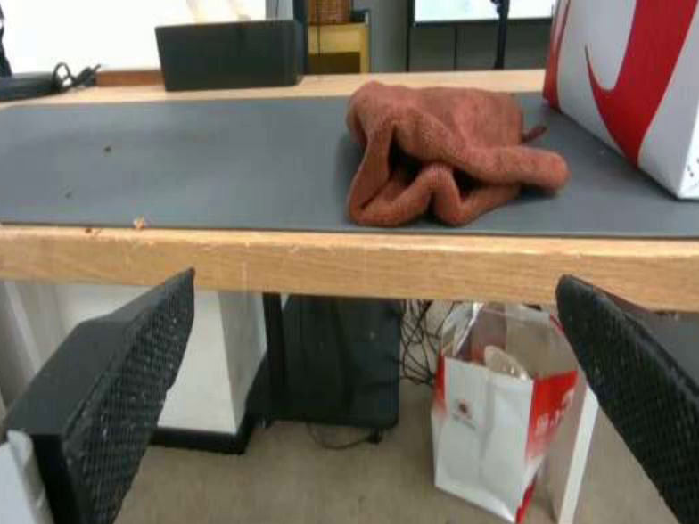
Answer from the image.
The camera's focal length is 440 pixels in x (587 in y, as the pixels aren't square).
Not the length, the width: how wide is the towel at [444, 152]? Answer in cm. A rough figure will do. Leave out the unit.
8

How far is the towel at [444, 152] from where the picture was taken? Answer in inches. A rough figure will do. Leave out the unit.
8

